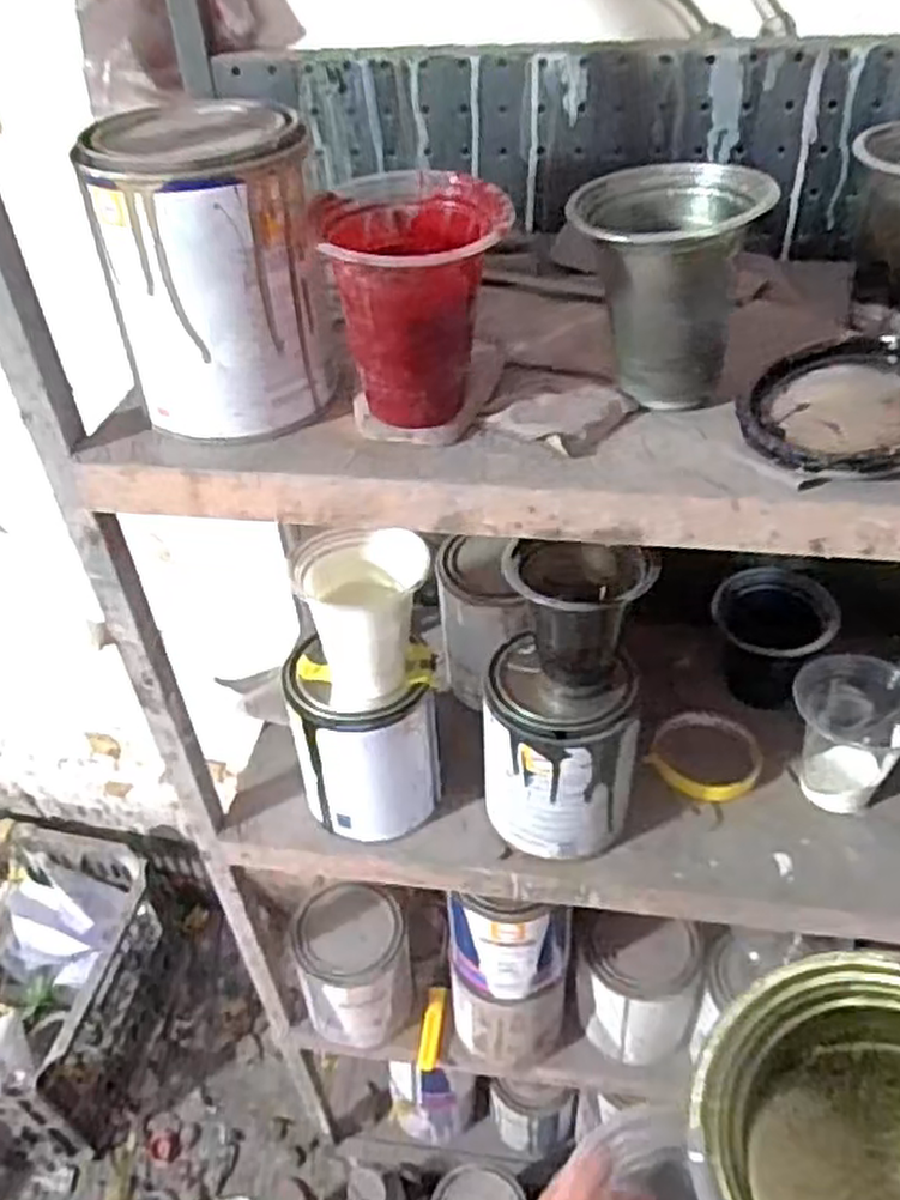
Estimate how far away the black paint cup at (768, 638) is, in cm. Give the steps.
Endpoints: (774, 566), (774, 710)
Real size ~ 11.5 cm
Size in pixels = 710 - 566 = 144 px
Focal length ~ 910 px
Distance from the camera = focal length * real size / size in pixels = 910 * 11.5 / 144 = 72.7 cm
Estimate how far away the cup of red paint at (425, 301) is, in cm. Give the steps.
Endpoints: (413, 171), (413, 432)
Real size ~ 12.3 cm
Size in pixels = 432 - 171 = 261 px
Distance from the camera = focal length * real size / size in pixels = 910 * 12.3 / 261 = 42.9 cm
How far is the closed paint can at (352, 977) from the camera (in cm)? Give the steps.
Endpoints: (351, 883), (351, 1048)
Real size ~ 15.8 cm
Size in pixels = 1048 - 883 = 165 px
Distance from the camera = focal length * real size / size in pixels = 910 * 15.8 / 165 = 87.1 cm
